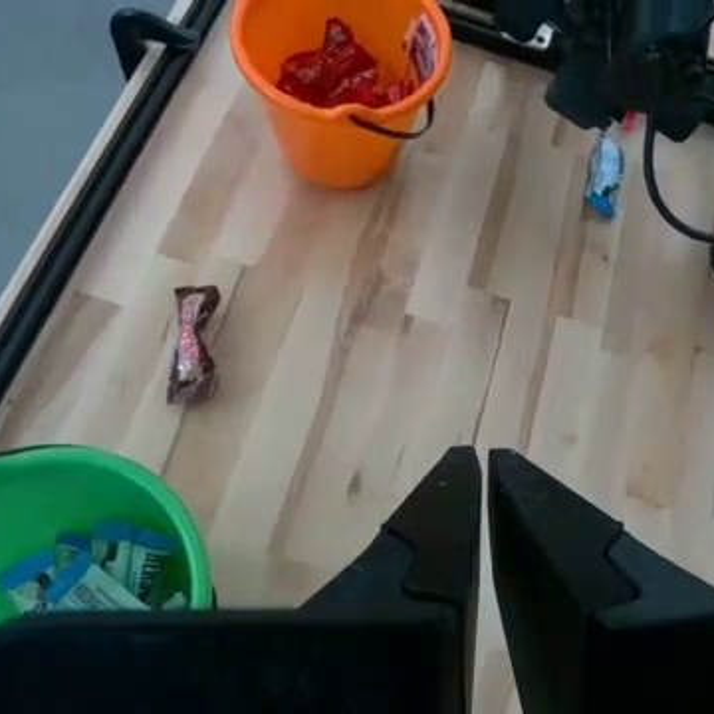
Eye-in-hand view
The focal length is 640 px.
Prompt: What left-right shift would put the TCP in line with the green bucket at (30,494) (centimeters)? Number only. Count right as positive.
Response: -24.3

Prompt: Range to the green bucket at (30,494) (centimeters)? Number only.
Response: 37.4

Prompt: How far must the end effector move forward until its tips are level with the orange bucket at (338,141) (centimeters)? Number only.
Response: 42.8

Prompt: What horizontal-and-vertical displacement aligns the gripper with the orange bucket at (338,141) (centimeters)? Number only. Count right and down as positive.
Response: -8.0, -4.7

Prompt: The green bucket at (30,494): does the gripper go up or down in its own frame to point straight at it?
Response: down

